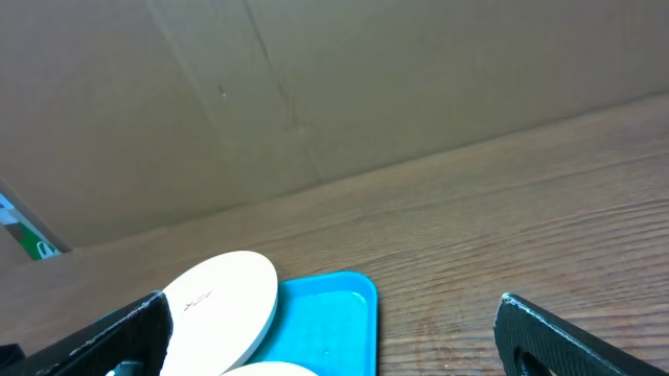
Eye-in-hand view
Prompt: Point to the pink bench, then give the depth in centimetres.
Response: This photo doesn't show any pink bench.

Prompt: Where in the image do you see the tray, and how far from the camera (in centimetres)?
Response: (335, 314), 35 cm

